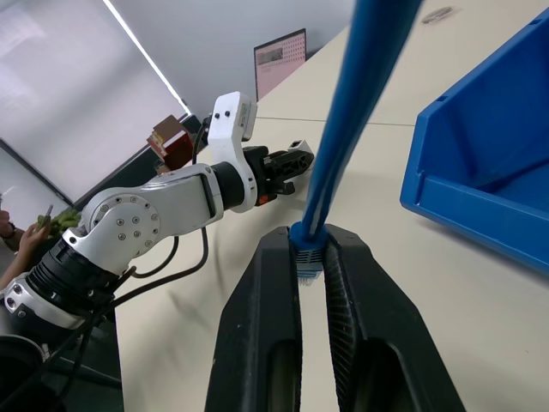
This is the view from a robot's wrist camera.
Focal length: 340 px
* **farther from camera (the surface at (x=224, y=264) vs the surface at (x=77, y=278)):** the surface at (x=224, y=264)
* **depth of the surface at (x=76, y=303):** 266 millimetres
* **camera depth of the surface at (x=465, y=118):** 215 millimetres
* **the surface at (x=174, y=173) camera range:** 305 millimetres
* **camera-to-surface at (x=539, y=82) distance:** 231 millimetres
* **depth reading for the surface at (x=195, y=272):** 383 millimetres
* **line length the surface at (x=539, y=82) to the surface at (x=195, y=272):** 350 millimetres
